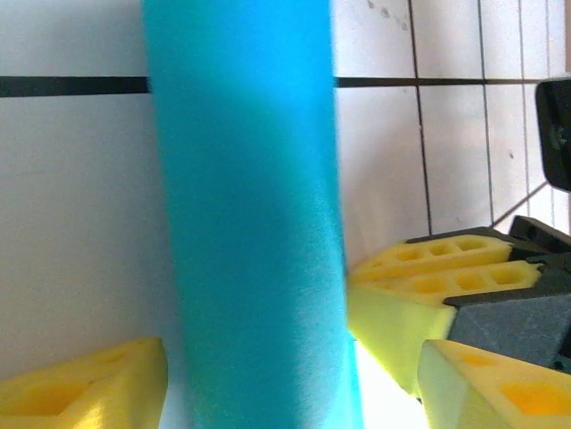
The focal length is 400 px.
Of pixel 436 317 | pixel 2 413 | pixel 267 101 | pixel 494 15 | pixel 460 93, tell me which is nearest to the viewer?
pixel 2 413

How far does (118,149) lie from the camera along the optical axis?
93mm

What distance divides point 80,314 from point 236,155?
0.049 m

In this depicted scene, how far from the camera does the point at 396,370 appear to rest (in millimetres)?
128

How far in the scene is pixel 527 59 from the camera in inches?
13.76

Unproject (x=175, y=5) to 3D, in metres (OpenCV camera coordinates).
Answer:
(-0.022, -0.041, 0.079)

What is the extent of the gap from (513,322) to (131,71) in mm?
124

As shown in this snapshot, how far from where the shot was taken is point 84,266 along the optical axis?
3.48 inches

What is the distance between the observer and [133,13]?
0.310 feet

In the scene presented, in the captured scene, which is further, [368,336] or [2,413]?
[368,336]

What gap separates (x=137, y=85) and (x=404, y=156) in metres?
0.133

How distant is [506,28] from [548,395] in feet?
1.031

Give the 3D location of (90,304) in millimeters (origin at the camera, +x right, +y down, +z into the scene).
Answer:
(-44, 20, 89)

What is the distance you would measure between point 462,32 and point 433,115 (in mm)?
69

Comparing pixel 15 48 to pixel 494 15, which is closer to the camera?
pixel 15 48

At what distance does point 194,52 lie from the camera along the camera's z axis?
0.080m

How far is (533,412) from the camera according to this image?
7.3cm

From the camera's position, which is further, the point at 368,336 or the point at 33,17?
the point at 368,336

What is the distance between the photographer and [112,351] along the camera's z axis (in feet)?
0.273

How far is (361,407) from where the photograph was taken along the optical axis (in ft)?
0.551

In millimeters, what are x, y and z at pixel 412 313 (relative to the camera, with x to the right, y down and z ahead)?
(39, 31, 123)

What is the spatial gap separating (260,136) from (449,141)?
175 millimetres

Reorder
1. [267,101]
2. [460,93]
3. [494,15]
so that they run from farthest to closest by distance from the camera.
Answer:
1. [494,15]
2. [460,93]
3. [267,101]
